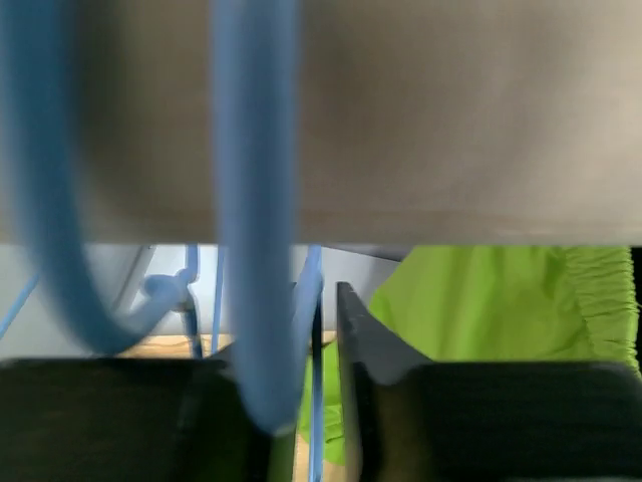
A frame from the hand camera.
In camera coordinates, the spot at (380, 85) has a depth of 0.06 m.
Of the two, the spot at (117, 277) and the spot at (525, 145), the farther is the spot at (117, 277).
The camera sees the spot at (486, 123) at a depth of 0.06 m.
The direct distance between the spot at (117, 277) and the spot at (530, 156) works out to 0.65 m.
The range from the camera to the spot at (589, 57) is 0.06 m.
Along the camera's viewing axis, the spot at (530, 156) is 0.07 m out.
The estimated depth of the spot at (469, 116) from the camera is 0.06 m.
